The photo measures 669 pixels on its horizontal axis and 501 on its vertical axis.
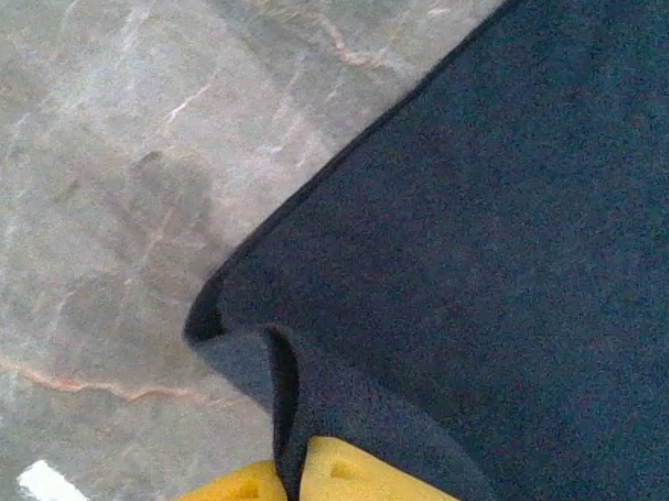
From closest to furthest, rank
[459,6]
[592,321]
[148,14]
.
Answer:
1. [148,14]
2. [459,6]
3. [592,321]

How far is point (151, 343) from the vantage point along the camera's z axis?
173 millimetres

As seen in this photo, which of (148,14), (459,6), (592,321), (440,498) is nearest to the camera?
(440,498)

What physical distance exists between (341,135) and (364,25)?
0.112 feet

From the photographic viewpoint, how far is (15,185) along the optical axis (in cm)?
15.8

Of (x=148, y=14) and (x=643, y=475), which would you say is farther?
(x=643, y=475)

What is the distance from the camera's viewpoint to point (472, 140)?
7.65 inches

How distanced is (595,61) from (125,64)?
0.150 m

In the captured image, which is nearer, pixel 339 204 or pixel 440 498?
pixel 440 498

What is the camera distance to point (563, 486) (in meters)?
0.215

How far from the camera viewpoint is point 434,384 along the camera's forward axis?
19.8 cm

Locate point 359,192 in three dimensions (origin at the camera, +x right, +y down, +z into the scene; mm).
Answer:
(7, -18, 186)

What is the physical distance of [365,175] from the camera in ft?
0.611

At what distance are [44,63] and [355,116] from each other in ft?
0.296

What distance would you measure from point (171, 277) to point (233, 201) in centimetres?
2.9

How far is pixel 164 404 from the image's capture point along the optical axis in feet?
0.574

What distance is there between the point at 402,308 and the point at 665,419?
0.366 ft

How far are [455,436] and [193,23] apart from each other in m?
0.154

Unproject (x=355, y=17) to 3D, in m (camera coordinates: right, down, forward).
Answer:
(0.006, -0.071, 0.182)

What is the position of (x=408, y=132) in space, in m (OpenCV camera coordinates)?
(0.023, -0.037, 0.189)

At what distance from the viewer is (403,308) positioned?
193 millimetres

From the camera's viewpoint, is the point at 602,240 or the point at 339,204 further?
the point at 602,240

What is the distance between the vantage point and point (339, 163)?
7.25 inches
